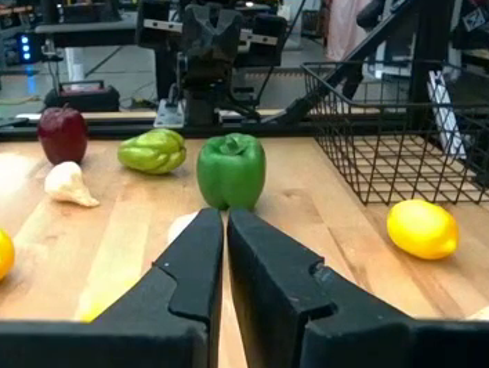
the pepper @ 232,154 forward offset from the gripper tips along the gripper's pointing direction (meters) = 0.36
jaw tips to the garlic @ 64,183 forward along the gripper's axis (meters) = 0.39
the pepper @ 232,154 left-right relation to gripper = right
TCP lateral offset to the garlic @ 64,183 (meters) = 0.15 to the left
